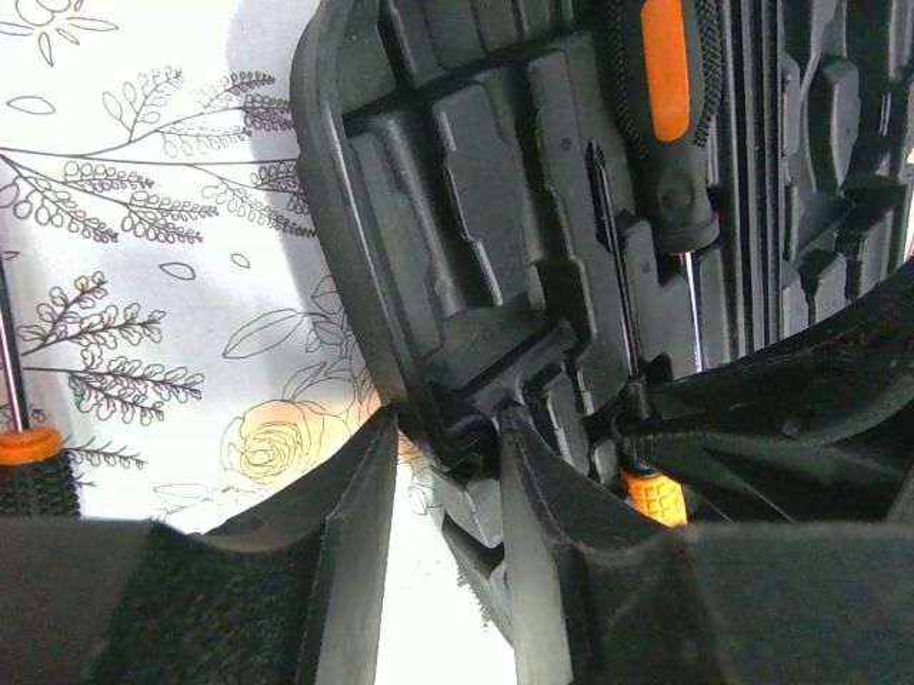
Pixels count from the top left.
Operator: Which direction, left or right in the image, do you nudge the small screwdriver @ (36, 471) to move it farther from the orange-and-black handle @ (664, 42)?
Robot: left
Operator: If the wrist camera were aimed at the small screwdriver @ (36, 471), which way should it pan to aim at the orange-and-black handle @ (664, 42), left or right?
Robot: right
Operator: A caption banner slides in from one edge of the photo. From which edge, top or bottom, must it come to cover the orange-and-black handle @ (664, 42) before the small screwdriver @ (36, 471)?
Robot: top
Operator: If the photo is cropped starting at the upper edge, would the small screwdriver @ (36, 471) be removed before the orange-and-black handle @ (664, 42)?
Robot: no
